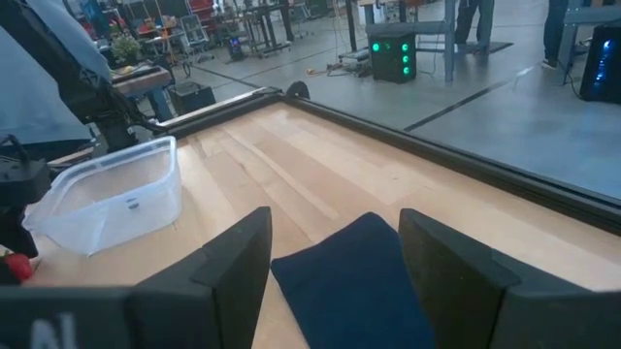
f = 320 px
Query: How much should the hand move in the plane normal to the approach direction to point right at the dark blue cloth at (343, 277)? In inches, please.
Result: 0.6 inches right, 4.2 inches down.
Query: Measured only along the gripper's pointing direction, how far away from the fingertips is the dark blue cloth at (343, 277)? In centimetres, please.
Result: 10.6 centimetres.
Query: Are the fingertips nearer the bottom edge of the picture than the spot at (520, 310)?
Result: No.
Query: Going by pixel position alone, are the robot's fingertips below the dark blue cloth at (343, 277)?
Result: No.
